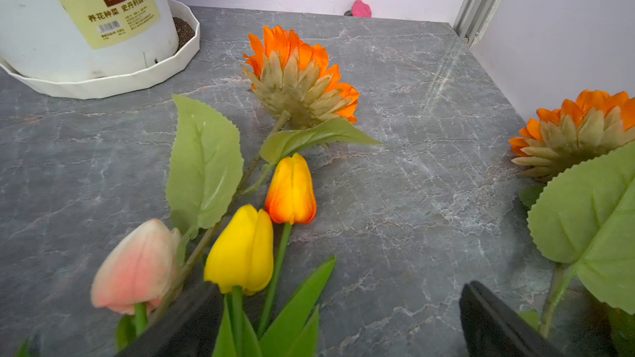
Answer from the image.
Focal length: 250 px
### What's the offset between my fingertips and the orange flower located at (295, 82), per axis of my own frame? No need to be exact. Answer in a sentence.
Getting the fingertips onto the orange flower located at (295, 82) requires moving 1 inch to the left, 2 inches up and 5 inches forward.

### What's the depth to the tulip stem located at (265, 318)? No need to be exact. Answer in a sentence.
The camera is separated from the tulip stem located at (265, 318) by 5 inches.

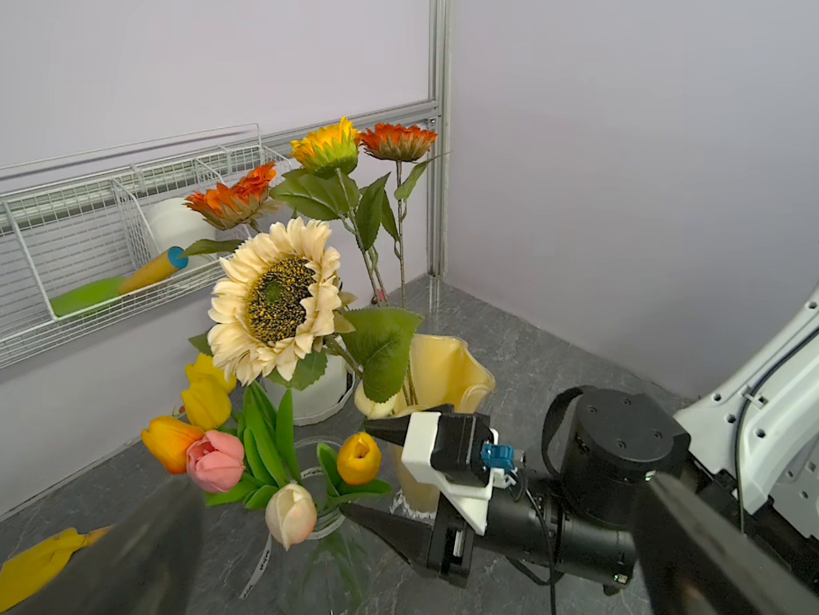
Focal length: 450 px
### What's the depth to the pink tulip located at (215, 455)? No need to be exact. Answer in a sentence.
The camera is separated from the pink tulip located at (215, 455) by 13 inches.

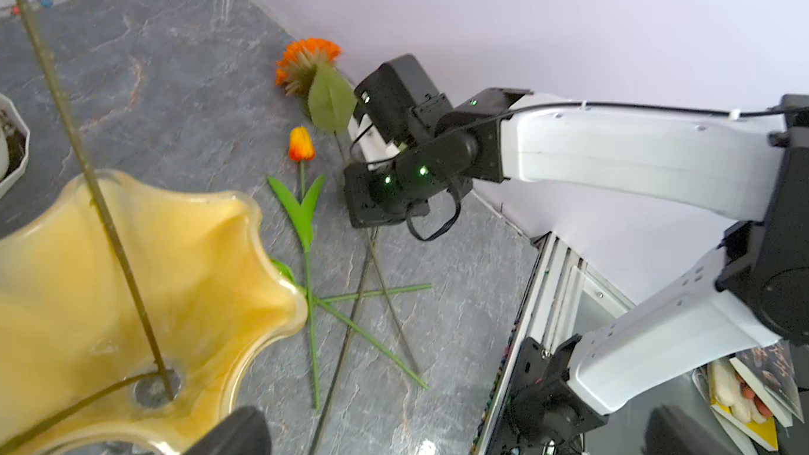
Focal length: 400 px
### What's the depth to the yellow vase? No need to be exact. Answer in a sentence.
The camera is separated from the yellow vase by 8 inches.

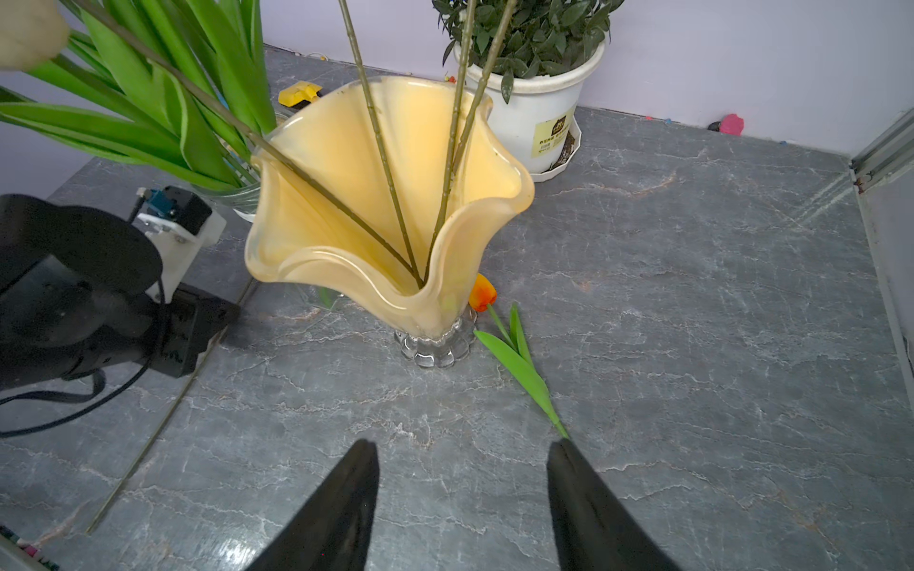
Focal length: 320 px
### What's the depth to the orange bloom located at (483, 296)? No need to be exact. Answer in a sentence.
The camera is separated from the orange bloom located at (483, 296) by 14 inches.

